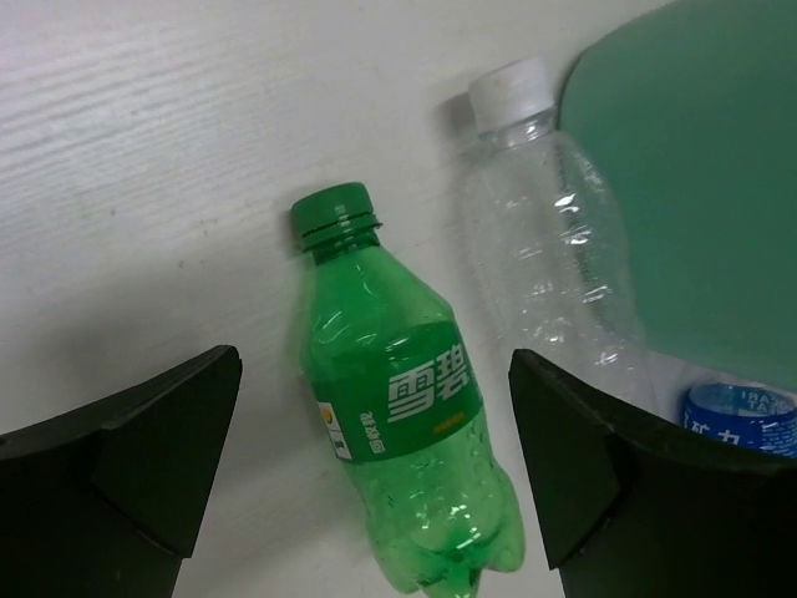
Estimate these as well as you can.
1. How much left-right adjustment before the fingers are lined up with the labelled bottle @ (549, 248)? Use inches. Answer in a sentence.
The lateral offset of the labelled bottle @ (549, 248) from the gripper fingertips is 3 in right.
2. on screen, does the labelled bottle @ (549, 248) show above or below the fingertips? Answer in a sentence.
In the image, the labelled bottle @ (549, 248) is above the fingertips.
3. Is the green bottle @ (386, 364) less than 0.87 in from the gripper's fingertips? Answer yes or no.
yes
